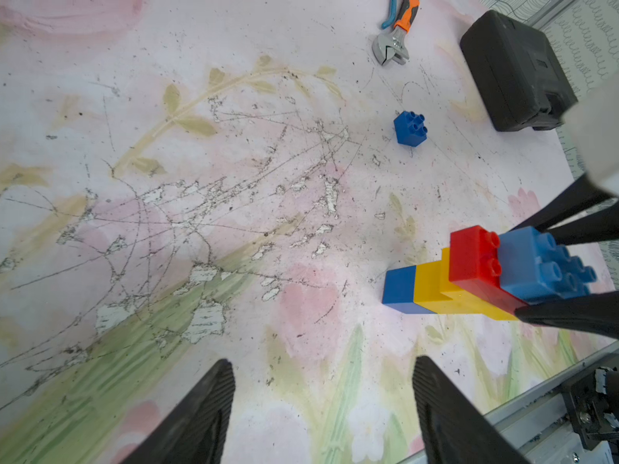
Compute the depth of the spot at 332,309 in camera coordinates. 22.6 cm.
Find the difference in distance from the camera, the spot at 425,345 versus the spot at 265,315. 5.6 cm.
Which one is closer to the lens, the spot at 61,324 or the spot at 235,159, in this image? The spot at 61,324.
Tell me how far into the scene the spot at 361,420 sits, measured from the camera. 21.2 cm.
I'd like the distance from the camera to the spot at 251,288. 20.3 cm.
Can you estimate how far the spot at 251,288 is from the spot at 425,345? 18.3 cm.
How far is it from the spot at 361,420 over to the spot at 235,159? 22.7 cm.
